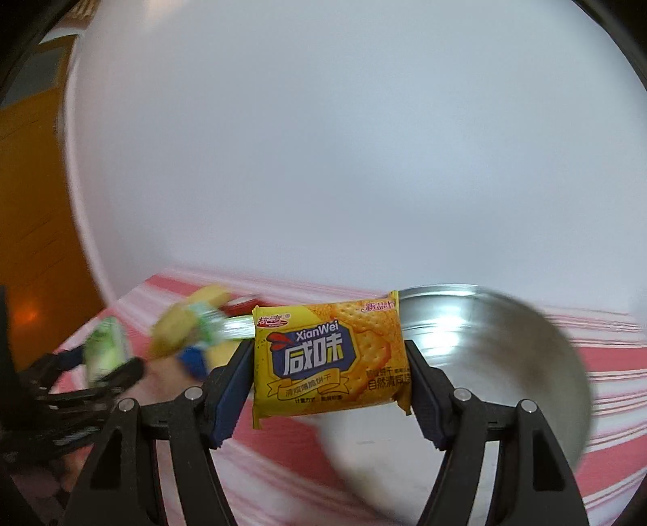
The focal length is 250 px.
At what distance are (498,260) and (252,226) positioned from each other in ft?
1.431

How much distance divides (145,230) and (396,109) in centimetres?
62.5

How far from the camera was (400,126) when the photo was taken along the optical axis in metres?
0.292

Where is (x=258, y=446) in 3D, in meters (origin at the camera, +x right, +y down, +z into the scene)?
(-0.068, 0.172, 0.198)

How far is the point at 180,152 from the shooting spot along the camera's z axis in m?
0.396

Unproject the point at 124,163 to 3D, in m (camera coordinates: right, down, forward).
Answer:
(-0.524, -0.285, 0.440)

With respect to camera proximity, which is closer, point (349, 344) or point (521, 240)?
point (349, 344)

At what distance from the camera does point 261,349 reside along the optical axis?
0.098 meters

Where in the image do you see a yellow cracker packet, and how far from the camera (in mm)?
[330, 360], 95 mm

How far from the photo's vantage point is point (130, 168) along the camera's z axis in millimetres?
443

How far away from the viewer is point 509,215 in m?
0.300

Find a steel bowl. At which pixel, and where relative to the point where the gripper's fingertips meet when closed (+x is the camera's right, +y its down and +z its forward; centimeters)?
(506, 364), offset (22.3, 7.7, 10.9)

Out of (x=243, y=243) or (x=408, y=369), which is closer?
(x=408, y=369)

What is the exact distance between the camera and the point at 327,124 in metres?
0.319

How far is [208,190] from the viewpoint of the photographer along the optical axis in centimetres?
42.4

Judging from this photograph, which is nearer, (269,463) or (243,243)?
(269,463)

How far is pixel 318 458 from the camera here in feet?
0.612

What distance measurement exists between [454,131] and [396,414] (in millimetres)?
360

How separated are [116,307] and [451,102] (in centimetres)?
76.7
